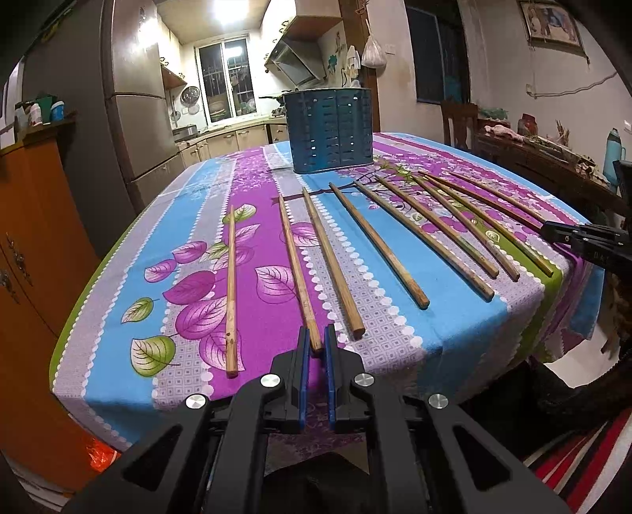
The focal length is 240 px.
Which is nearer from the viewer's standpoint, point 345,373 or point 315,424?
point 345,373

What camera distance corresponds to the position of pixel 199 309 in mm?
161

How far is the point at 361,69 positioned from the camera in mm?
1212

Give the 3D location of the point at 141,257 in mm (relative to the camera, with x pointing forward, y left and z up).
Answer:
(234, 205, 14)

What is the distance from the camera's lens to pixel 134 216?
28.48 inches

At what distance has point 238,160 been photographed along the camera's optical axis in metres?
0.576

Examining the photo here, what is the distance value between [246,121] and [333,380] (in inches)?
141.11

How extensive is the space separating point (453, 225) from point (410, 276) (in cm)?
10.4

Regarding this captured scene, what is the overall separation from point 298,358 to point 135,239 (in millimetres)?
324

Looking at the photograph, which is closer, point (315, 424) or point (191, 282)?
point (315, 424)

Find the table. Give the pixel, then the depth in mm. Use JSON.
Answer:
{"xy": [466, 340], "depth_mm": 122}

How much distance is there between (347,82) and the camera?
1442 millimetres

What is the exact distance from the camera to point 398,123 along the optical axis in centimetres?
146.7

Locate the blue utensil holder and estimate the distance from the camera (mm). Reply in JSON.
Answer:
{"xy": [333, 131], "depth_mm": 344}

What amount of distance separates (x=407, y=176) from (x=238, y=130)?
9.872 feet

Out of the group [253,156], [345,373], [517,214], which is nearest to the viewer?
[345,373]

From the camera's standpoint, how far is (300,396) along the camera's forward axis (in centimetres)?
7.5

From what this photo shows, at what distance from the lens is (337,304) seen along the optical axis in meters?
0.153

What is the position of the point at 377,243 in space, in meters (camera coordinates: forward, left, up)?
(0.195, -0.051, 0.021)
